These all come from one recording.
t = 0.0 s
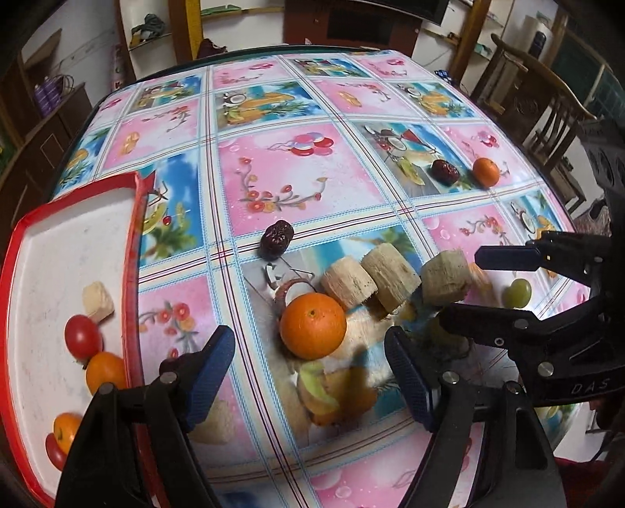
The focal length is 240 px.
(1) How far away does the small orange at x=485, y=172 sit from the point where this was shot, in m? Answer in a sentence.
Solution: I'd estimate 0.201 meters.
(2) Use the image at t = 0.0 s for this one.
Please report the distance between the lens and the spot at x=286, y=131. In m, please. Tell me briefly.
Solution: Approximately 0.220 meters.
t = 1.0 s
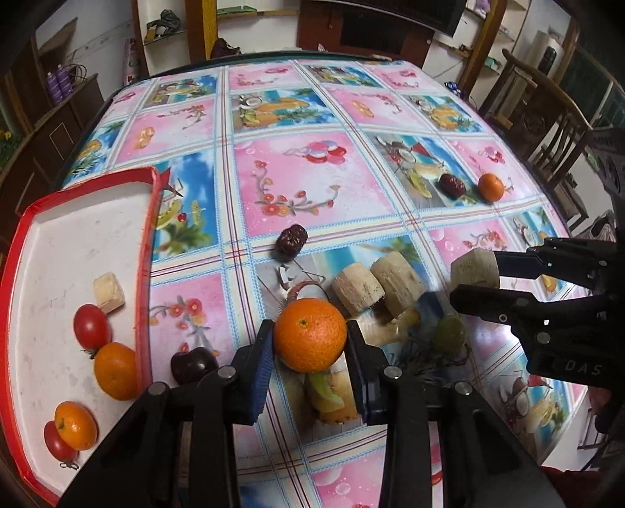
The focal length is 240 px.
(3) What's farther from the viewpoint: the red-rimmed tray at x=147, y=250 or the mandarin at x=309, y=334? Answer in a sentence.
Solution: The red-rimmed tray, it's more distant.
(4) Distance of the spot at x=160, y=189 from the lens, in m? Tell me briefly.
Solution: Roughly 0.169 meters from the viewpoint.
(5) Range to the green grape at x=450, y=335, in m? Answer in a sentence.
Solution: The camera is 0.130 meters from the green grape at x=450, y=335.
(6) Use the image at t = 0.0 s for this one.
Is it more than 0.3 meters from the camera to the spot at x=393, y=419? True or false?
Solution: false
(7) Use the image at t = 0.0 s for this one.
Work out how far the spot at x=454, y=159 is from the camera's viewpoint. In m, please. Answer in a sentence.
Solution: The depth is 0.233 meters.
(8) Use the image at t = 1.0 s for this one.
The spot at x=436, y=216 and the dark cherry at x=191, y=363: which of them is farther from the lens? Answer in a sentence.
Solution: That's the spot at x=436, y=216.
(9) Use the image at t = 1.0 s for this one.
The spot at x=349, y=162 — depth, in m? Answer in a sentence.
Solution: I'd say 0.218 meters.
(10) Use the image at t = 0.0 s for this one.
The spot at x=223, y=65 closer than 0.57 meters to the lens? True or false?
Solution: true
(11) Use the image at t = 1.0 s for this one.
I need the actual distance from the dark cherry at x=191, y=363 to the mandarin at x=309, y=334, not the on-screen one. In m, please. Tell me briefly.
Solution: ~0.066 meters
